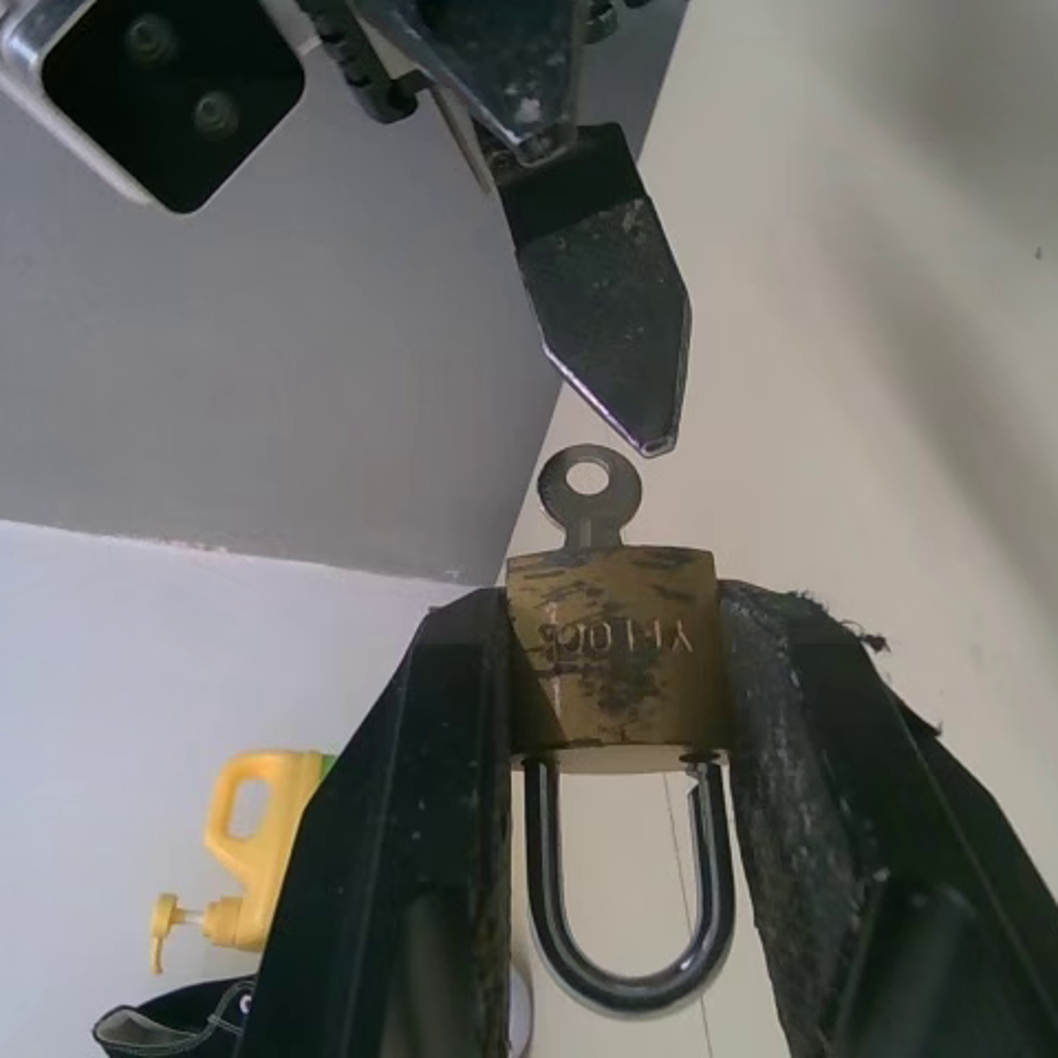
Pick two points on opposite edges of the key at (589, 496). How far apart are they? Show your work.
Real span ≈ 1.3 cm
Opposite edges: (544, 503), (642, 489)
Span in pixels = √((642 − 544)² + (503 − 489)²) = 99 px
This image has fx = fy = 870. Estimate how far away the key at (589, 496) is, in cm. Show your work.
Distance = focal length × real span / span in pixels = 870 × 1.3 / 99 = 11.4 cm
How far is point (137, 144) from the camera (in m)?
0.15
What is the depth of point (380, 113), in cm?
15.8
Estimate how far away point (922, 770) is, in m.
0.07
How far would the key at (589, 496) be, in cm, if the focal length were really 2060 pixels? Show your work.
Distance = focal length × real span / span in pixels = 2060 × 1.3 / 99 = 27.1 cm
